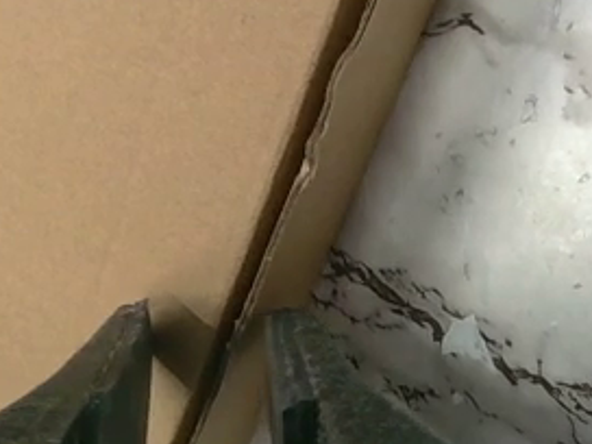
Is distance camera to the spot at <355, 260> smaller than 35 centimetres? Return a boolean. true
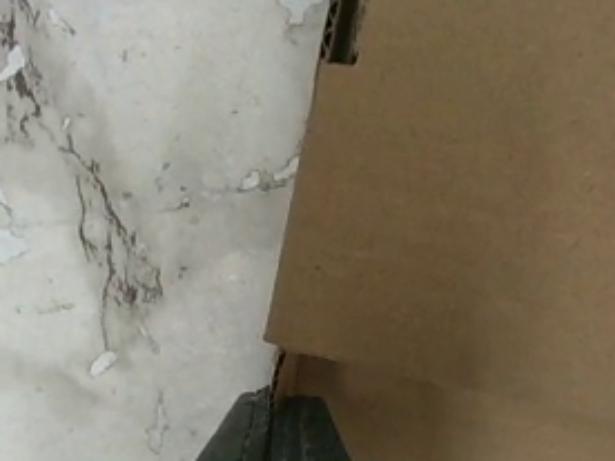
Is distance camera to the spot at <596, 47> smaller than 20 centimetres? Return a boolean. true
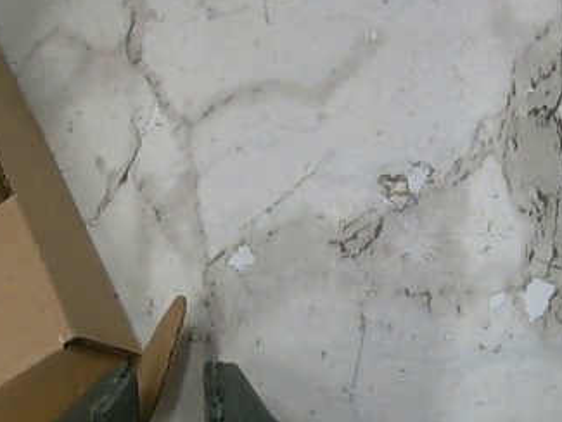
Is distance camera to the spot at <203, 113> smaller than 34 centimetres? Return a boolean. true
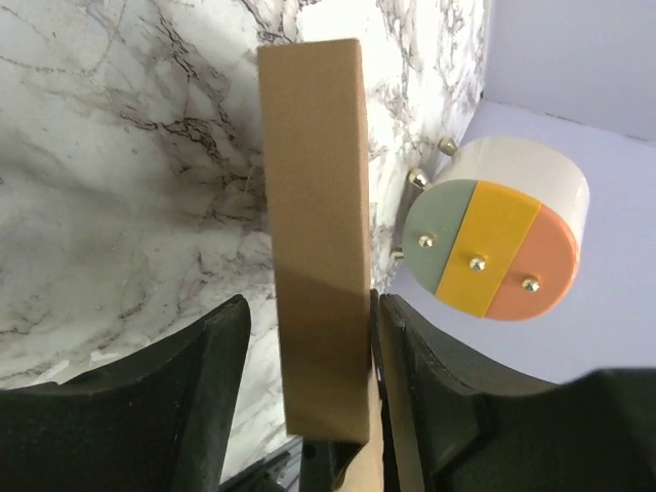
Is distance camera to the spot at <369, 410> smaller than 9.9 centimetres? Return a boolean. false
